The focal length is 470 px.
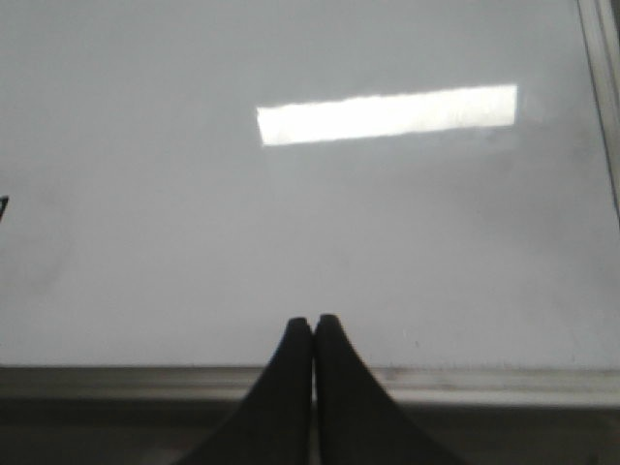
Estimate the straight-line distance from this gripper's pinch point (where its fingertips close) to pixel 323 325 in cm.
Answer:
1.4

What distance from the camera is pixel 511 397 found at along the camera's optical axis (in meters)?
0.247

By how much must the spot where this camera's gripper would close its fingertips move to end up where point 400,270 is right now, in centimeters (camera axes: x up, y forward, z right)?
(0.4, 15.4, 4.9)

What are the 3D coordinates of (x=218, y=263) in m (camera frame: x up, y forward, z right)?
(-0.024, 0.285, -0.057)

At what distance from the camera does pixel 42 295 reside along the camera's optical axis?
293 mm

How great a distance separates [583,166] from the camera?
0.275m

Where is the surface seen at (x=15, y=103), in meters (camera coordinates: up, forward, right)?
(0.082, 0.331, -0.207)

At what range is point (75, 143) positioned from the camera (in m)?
0.318

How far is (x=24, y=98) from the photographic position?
33.1 cm

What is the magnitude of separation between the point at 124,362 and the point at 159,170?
119mm

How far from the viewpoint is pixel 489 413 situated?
250 mm

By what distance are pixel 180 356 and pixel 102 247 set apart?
0.280ft

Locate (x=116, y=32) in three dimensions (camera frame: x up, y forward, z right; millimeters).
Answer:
(132, 334, -138)

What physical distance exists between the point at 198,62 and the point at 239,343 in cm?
18.7

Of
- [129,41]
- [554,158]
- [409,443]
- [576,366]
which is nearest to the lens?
[409,443]

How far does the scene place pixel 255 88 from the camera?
312mm

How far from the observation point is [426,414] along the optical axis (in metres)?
0.254

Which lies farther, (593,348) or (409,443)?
(593,348)

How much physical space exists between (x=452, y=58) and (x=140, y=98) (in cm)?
20.5

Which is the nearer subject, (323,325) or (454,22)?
(323,325)

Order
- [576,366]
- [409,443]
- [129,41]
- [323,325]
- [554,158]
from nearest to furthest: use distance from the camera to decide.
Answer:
[409,443] → [323,325] → [576,366] → [554,158] → [129,41]

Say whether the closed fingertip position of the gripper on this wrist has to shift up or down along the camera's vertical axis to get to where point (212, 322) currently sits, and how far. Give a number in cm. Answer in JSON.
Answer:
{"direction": "down", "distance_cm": 2.6}

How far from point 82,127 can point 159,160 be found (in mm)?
61

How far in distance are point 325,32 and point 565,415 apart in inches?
10.42

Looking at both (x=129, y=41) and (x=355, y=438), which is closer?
(x=355, y=438)

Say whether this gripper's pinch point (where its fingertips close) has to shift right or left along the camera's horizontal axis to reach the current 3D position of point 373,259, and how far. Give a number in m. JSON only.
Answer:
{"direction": "right", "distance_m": 0.034}

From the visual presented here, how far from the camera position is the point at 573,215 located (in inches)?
10.57
